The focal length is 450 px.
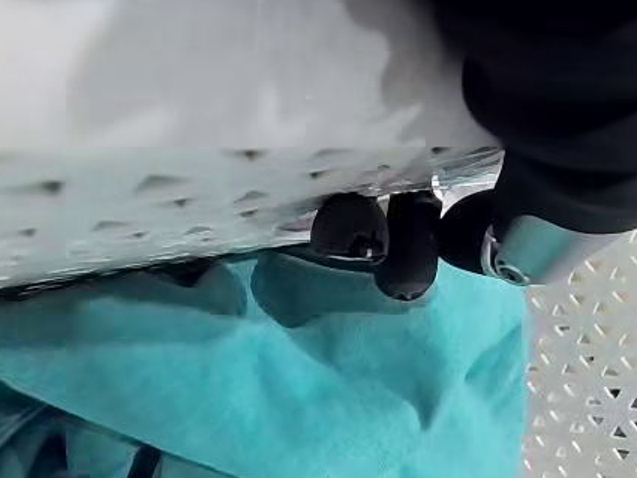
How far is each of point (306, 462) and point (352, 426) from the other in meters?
0.015

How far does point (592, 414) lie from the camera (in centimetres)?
19.0

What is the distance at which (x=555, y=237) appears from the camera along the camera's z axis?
0.076 m

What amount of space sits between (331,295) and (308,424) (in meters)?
0.036

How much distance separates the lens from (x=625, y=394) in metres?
0.178

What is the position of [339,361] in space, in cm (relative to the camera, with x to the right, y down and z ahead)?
(0.6, 3.5, 12.8)

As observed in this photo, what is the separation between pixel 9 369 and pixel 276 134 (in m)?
0.099

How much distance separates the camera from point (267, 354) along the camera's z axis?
123mm

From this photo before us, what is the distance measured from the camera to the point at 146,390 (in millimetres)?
115

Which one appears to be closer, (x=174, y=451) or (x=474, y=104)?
(x=474, y=104)

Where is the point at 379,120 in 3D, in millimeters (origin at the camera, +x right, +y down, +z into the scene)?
(9, -18, 67)

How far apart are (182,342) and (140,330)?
0.010 meters

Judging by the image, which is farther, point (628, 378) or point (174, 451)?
point (628, 378)

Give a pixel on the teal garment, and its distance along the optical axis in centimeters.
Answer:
(249, 429), 11.7 centimeters

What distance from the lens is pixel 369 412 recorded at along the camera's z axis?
4.93 inches

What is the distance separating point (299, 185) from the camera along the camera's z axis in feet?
0.266

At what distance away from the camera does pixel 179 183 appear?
6.7 cm

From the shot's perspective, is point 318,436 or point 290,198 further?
point 318,436
